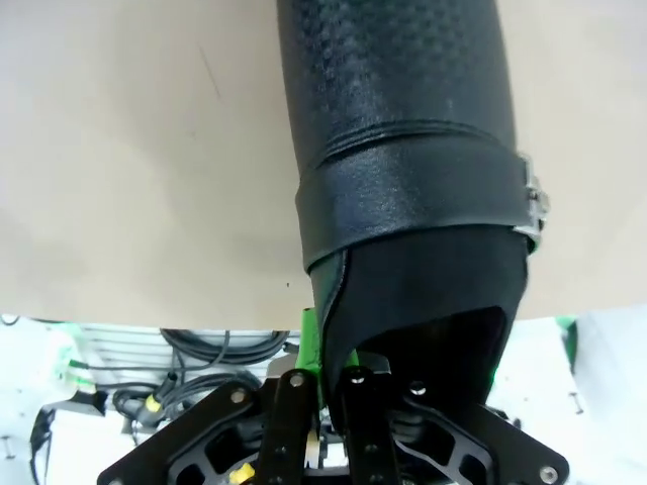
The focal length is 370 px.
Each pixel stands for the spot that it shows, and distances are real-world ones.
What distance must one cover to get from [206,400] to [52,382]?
549 millimetres

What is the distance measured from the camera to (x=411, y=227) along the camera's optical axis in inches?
3.23

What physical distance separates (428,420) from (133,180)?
17.8 centimetres

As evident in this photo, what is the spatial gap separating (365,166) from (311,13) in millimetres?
52

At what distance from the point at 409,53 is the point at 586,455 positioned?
514 millimetres

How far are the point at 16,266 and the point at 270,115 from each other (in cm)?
22.9

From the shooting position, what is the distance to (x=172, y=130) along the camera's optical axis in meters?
0.160

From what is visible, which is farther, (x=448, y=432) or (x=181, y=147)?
(x=181, y=147)

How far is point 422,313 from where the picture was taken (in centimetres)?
8.4

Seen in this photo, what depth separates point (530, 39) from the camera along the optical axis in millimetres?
135

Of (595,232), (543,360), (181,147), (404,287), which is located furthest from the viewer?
(543,360)

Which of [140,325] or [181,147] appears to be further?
[140,325]

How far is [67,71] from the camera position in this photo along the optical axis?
13.0 centimetres

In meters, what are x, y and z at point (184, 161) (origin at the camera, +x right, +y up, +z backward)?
(-0.071, 0.047, -0.172)

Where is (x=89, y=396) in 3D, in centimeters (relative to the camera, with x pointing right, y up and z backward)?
(-45.5, -27.7, -56.7)

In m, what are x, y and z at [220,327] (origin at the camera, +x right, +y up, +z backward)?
(-0.078, -0.056, -0.263)

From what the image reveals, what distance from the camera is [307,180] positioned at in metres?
0.101

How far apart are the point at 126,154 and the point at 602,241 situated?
324 mm

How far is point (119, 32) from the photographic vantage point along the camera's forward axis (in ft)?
0.405

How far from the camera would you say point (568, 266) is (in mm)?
241

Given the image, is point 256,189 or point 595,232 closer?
point 256,189

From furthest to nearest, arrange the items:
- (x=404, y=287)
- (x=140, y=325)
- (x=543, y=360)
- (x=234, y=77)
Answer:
1. (x=543, y=360)
2. (x=140, y=325)
3. (x=234, y=77)
4. (x=404, y=287)

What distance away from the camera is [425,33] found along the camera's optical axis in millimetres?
85
